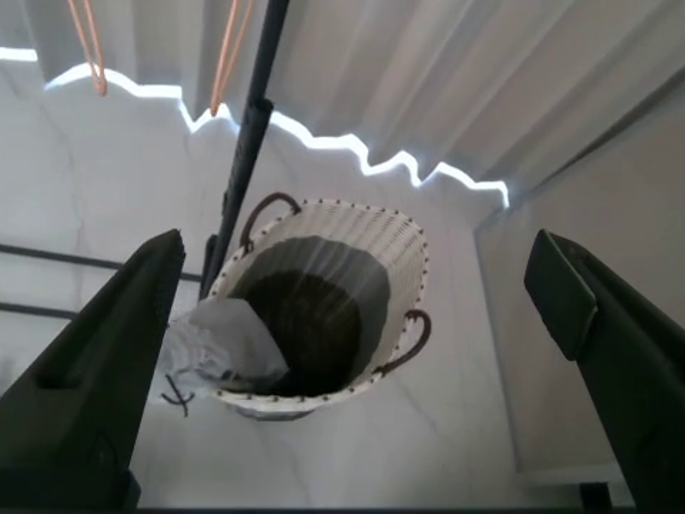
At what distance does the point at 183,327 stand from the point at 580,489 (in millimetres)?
1267

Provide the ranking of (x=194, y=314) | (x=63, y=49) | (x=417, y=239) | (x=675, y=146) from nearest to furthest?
(x=194, y=314), (x=417, y=239), (x=675, y=146), (x=63, y=49)

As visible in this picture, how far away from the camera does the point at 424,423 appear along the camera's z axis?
4.077ft

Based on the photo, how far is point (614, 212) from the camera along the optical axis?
1.193 meters

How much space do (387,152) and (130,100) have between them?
0.820 m

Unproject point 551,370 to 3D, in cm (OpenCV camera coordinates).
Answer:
(56.0, 30.5, 125.8)

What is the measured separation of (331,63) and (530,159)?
0.772 metres

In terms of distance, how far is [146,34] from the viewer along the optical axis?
1.212 meters

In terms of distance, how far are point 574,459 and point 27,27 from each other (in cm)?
175.7

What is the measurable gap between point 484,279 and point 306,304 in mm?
650

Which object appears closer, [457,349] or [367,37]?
[367,37]

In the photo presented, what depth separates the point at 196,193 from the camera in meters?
1.307

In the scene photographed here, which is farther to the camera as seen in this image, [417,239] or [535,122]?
[535,122]

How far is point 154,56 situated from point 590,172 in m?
1.264

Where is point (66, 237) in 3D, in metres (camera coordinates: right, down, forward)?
(-0.698, -0.049, 1.126)

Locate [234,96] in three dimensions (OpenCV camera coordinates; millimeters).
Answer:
(-325, -483, 1369)

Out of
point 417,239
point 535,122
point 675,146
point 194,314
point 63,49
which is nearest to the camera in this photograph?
point 194,314

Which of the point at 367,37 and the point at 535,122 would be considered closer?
the point at 367,37

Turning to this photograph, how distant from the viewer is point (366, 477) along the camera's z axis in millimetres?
1133

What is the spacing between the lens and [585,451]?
112.7cm

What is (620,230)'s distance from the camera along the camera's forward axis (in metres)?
1.167

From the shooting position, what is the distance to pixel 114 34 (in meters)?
1.222

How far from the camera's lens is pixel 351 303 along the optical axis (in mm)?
1162
